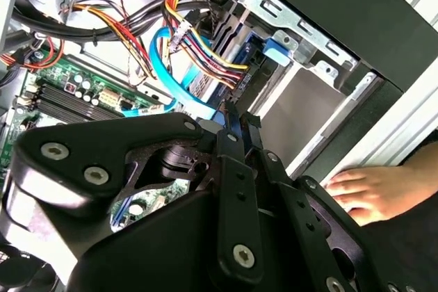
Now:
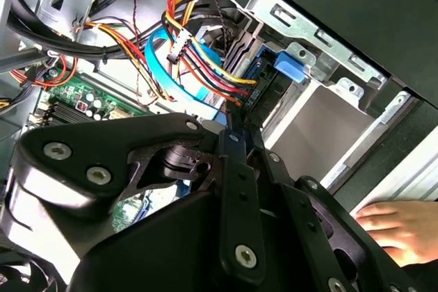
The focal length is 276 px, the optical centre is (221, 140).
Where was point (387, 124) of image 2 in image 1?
[357, 100]
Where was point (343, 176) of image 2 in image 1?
[320, 146]
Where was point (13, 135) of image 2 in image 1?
[0, 118]
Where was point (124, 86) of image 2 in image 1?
[111, 67]
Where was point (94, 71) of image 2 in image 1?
[81, 52]
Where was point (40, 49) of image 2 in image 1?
[28, 31]
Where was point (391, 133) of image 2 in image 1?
[360, 108]
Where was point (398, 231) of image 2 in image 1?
[366, 193]
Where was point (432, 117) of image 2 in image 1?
[393, 94]
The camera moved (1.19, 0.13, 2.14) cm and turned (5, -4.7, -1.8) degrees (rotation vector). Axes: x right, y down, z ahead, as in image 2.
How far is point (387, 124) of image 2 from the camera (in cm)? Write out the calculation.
In image 1: (357, 100)
Lens distortion: small
Corrected for the turn = (357, 100) rotated by (-5, 4.7, 1.8) degrees = (386, 128)
Shift in y = 128 - 124 = 4 px, too small to triangulate
Depth ~ 15.5 cm
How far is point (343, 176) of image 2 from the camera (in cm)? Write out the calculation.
In image 1: (320, 146)
Lens distortion: small
Corrected for the turn = (320, 146) rotated by (-5, 4.7, 1.8) degrees = (346, 174)
Shift in x = 346 - 343 = 3 px, too small to triangulate
Depth ~ 16.7 cm
